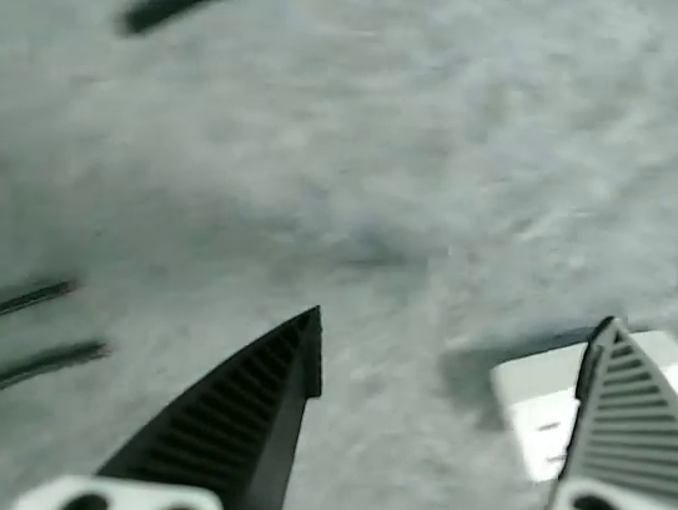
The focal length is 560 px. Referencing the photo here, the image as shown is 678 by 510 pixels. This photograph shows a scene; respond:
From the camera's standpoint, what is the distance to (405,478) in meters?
0.183

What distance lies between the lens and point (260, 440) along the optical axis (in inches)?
3.61

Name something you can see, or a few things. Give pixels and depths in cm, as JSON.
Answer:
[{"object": "white socket", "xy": [536, 401], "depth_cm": 16.0}]

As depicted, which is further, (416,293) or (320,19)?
(416,293)

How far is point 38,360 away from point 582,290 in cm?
16.2

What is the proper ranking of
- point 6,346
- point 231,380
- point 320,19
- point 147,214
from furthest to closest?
point 6,346 > point 147,214 > point 320,19 > point 231,380

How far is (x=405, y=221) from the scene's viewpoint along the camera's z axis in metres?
0.149

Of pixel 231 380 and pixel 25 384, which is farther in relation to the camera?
pixel 25 384

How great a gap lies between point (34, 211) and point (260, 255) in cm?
6.3

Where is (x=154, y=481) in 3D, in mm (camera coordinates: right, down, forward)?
(-26, 31, 79)

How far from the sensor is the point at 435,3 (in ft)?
0.417

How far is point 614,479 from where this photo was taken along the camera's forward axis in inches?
3.14

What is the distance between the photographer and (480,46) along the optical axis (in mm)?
130

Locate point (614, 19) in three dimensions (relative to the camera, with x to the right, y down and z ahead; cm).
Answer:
(6.2, -5.3, 12.5)

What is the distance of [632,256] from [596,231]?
1.2cm

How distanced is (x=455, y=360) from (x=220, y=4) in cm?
11.3

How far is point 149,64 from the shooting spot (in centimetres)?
13.8

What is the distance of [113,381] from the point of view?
0.581 feet
